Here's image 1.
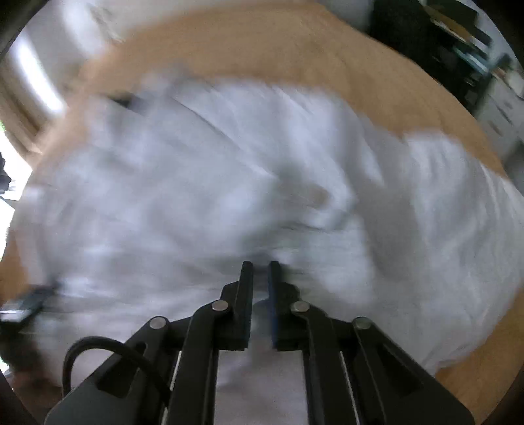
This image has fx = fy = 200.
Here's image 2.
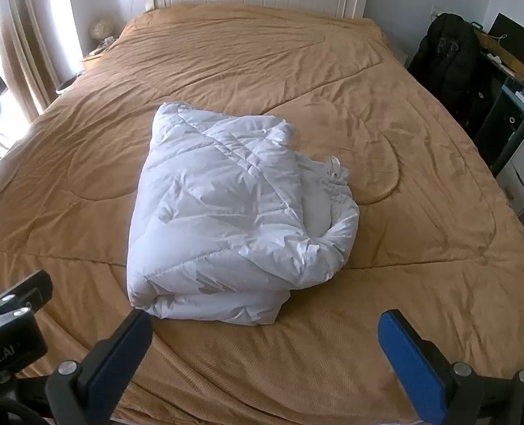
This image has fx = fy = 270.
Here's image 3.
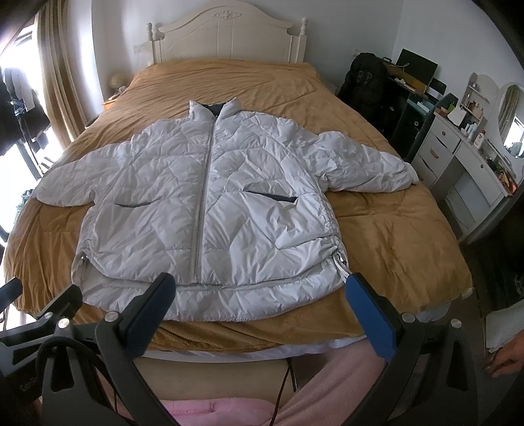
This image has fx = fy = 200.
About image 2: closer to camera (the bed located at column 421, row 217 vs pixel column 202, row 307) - Pixel column 202, row 307.
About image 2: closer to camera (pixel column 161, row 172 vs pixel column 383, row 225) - Pixel column 161, row 172.
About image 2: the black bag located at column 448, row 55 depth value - 1.105 m.
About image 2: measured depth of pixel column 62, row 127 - 0.622 m.
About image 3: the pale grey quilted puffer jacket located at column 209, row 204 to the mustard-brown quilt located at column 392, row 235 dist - 0.411 m.
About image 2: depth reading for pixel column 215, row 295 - 0.318 m.
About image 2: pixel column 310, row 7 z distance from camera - 1.412 m.
